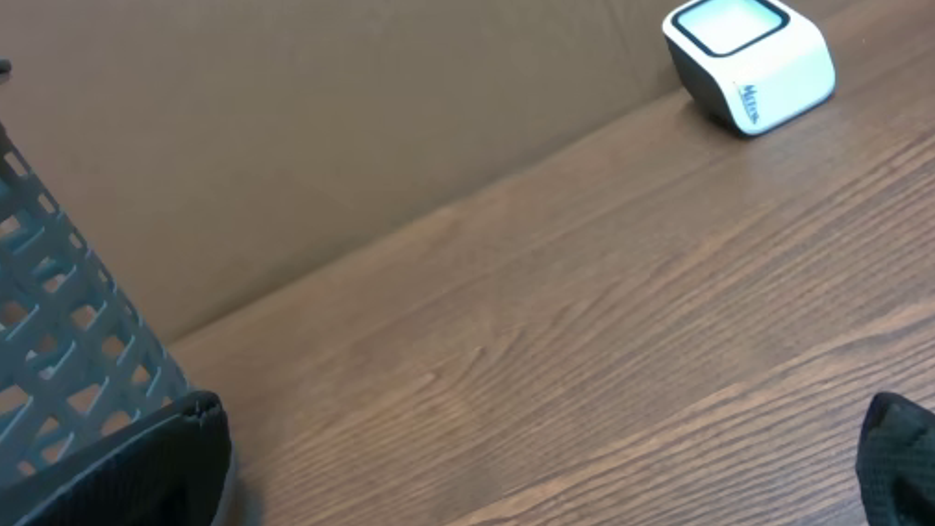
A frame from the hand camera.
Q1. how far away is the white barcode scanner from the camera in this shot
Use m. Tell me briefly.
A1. It's roughly 0.461 m from the lens.

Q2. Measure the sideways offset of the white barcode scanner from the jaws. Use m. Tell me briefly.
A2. It comes to 0.166 m to the right.

